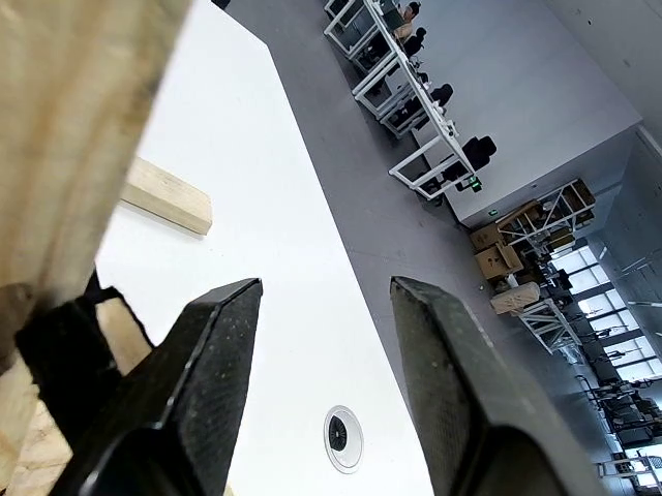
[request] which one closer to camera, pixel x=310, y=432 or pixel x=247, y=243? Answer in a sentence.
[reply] Measured from the camera, the closer of pixel x=310, y=432 and pixel x=247, y=243 is pixel x=310, y=432.
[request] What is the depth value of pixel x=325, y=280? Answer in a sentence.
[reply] The estimated depth of pixel x=325, y=280 from the camera is 38.4 cm.
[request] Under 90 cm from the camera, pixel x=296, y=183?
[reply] yes
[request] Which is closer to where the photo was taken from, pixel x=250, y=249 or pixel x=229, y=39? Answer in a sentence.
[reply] Of the two, pixel x=250, y=249 and pixel x=229, y=39, the one nearest the camera is pixel x=250, y=249.
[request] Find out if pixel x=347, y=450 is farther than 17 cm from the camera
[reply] yes
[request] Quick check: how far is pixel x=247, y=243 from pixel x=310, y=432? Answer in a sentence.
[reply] Pixel x=247, y=243 and pixel x=310, y=432 are 18.6 cm apart.
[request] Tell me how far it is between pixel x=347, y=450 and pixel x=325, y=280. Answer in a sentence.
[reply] A string stretched from pixel x=347, y=450 to pixel x=325, y=280 would measure 18.0 cm.
